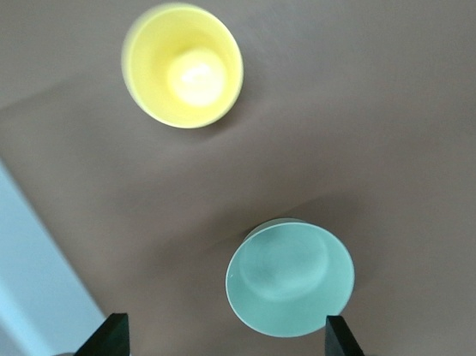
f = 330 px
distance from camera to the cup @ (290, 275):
0.347 meters
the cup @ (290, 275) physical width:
0.115 meters
